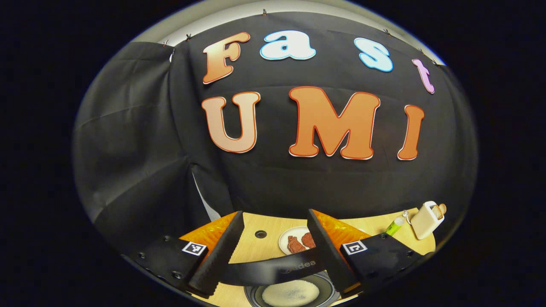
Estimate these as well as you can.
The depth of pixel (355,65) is 0.319 m.
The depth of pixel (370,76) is 0.321 m.
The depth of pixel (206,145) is 0.690 m.
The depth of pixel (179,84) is 0.510 m.
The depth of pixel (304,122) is 0.450 m.
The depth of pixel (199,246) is 0.063 m.
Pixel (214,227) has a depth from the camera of 0.102 m.
